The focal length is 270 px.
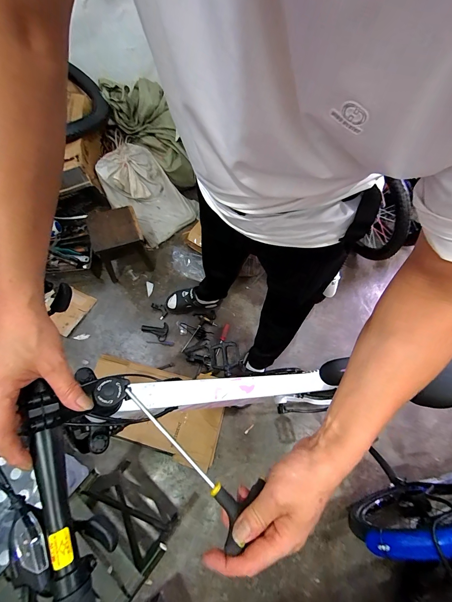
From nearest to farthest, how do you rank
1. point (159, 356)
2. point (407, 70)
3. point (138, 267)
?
1. point (407, 70)
2. point (159, 356)
3. point (138, 267)

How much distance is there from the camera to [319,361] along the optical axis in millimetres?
1287

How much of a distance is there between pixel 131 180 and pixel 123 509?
1432 millimetres

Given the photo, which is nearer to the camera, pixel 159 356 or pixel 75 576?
pixel 75 576

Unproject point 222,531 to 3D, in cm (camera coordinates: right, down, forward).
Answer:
(-1.4, 86.2, 101.0)

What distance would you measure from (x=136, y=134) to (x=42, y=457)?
5.842 ft

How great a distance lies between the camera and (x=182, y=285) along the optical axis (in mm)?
1473

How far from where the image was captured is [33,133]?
244mm

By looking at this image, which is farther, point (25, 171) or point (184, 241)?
point (184, 241)

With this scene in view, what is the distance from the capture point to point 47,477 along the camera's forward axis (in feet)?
0.90

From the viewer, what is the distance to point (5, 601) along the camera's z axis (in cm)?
62.1

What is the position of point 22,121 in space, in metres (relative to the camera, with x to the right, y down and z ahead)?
(-0.177, -0.156, 0.235)

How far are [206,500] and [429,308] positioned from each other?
3.630ft

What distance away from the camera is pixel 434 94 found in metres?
0.16

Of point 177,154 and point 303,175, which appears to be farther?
point 177,154

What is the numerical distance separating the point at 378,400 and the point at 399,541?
746 mm

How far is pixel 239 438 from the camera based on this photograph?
43.54 inches

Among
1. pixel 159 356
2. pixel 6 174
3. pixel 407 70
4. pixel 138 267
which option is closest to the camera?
pixel 407 70

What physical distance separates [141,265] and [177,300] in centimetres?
31.4

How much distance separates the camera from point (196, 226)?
1480mm

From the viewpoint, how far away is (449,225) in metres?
0.22

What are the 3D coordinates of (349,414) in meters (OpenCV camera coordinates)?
(0.136, 0.126, 0.298)

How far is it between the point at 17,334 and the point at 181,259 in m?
1.23
